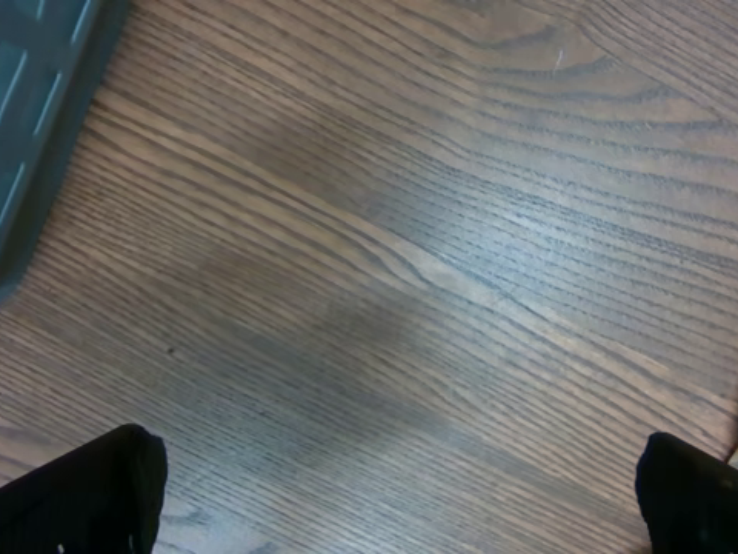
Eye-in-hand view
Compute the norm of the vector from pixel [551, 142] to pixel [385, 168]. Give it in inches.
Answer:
3
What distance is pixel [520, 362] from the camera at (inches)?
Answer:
9
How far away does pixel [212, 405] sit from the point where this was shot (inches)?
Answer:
10
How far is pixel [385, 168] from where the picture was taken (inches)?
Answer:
9
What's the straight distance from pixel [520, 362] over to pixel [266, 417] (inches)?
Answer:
5
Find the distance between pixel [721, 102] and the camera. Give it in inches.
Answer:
9
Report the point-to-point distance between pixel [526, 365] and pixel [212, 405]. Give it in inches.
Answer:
6
